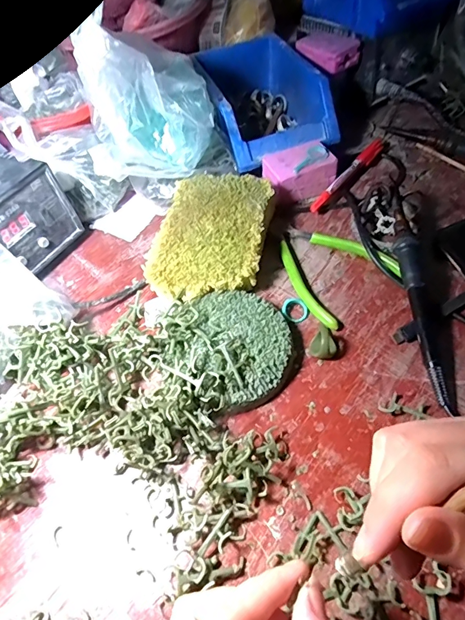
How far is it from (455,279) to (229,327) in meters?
0.211

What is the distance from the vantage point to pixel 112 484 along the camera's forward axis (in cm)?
29.5

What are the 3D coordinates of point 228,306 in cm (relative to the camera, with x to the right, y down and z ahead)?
(-0.3, -0.3, 34.8)

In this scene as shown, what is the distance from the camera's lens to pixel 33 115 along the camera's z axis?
461mm

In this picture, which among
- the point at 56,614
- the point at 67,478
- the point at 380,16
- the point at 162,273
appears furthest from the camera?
the point at 380,16

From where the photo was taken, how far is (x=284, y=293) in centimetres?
38.2

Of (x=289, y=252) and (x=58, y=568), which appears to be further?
(x=289, y=252)

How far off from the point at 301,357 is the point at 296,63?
1.174 ft

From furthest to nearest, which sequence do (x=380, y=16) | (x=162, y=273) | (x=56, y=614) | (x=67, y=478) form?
(x=380, y=16), (x=162, y=273), (x=67, y=478), (x=56, y=614)

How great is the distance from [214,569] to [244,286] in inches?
8.28

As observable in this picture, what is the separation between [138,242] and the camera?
1.426 ft

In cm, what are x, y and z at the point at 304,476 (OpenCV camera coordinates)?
(4.9, 11.4, 28.5)

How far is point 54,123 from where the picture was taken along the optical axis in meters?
0.457

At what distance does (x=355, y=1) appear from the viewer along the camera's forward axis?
1.516ft

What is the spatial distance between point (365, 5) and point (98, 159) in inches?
13.09

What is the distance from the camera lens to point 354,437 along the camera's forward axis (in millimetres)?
298

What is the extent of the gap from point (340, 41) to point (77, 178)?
348 millimetres

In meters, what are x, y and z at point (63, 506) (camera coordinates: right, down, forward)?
(-0.116, 0.135, 0.287)

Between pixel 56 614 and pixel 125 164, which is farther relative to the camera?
pixel 125 164

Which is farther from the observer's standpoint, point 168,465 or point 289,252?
point 289,252

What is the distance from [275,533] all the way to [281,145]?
1.218 ft

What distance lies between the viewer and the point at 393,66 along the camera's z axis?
518mm

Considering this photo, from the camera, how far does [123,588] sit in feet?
0.835
